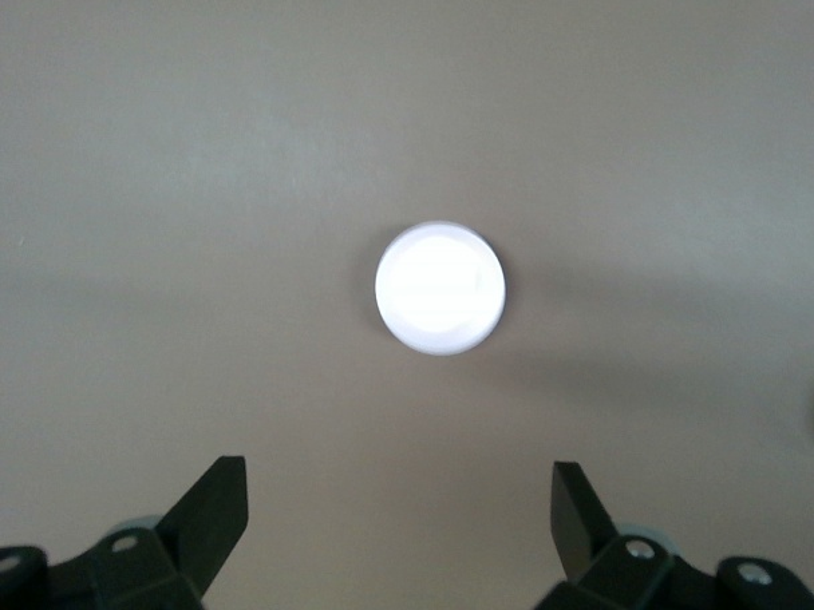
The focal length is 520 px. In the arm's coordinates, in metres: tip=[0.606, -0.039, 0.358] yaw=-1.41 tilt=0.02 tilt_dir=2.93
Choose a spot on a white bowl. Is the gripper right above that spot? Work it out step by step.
White bowl: at (439, 289)
Spot straight below the gripper: (424, 321)
Error right in the image ≈ 0.016 m
Error up in the image ≈ 0.031 m
Image right, in the arm's axes = (cos(yaw), sin(yaw)) = (cos(-1.41), sin(-1.41)) = (0.160, -0.987)
Image up, in the arm's axes = (-sin(yaw), cos(yaw)) = (0.987, 0.160)
Move = error right × image right + error up × image up = 0.016 × (0.160, -0.987) + 0.031 × (0.987, 0.160) = (0.033, -0.011) m
New position = tip + move = (0.606, -0.039) + (0.033, -0.011) = (0.639, -0.050) m
Distance to move = √(0.033² + (-0.011)²) = 0.035 m
Lined up (within 0.02 m)? 0.035 ≥ 0.02, so no
